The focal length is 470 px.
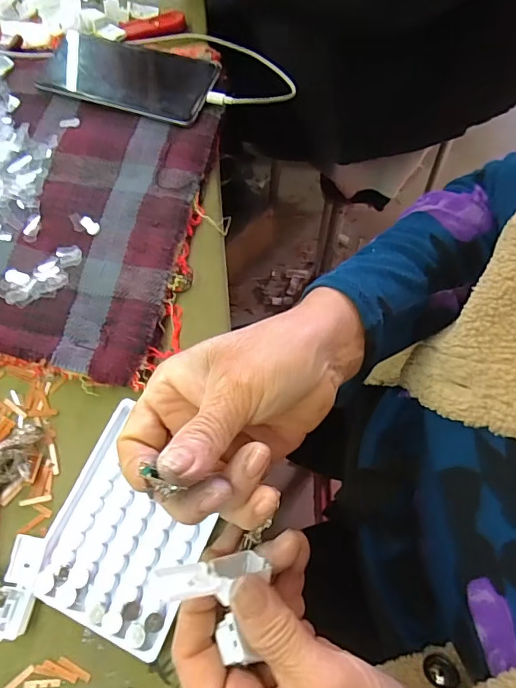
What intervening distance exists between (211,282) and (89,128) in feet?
0.617

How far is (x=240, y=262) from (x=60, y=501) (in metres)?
0.946

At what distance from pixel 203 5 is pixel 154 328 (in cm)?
40.6

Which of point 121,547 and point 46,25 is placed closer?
point 121,547

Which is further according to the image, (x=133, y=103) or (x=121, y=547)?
(x=133, y=103)

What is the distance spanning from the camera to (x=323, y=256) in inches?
46.27

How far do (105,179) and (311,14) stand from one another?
0.299 meters

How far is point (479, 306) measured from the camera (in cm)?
25.6

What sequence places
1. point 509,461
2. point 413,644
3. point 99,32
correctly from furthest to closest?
point 99,32 → point 413,644 → point 509,461

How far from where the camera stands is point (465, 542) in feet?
0.909

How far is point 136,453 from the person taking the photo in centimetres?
21.5

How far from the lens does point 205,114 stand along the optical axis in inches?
16.33

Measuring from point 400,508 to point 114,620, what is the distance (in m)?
0.226

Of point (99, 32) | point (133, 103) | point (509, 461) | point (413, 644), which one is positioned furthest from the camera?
point (99, 32)

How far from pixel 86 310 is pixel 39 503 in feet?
0.450

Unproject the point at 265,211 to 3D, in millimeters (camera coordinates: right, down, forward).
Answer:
(14, -331, 1171)

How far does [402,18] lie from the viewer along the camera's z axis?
0.501m

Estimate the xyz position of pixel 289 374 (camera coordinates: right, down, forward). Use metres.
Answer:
(0.014, 0.014, 0.220)

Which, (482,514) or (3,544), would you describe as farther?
(3,544)

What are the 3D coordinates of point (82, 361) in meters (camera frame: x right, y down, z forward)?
(-0.126, 0.012, 0.328)

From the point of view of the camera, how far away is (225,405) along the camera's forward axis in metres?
0.209

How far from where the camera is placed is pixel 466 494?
272 mm

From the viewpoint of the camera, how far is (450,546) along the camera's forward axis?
29.4 cm
